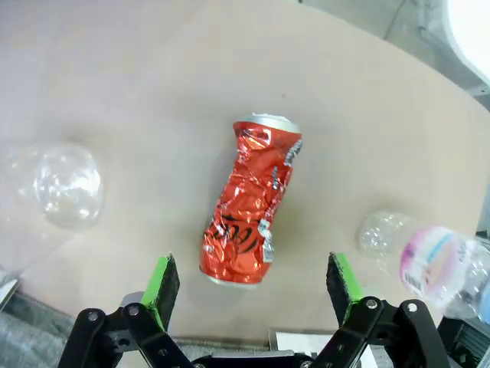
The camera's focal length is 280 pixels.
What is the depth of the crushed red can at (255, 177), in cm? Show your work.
Physical span ≈ 12.3 cm
Edge pixels: (229, 283), (271, 115)
Span in the image = √((271 − 229)² + (283 − 115)²) = 173 px
Depth = focal length × physical span ÷ span in the image = 280 × 12.3 ÷ 173 = 19.9 cm
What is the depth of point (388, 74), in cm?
23.9
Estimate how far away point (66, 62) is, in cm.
20.1
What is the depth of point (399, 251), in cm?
18.7
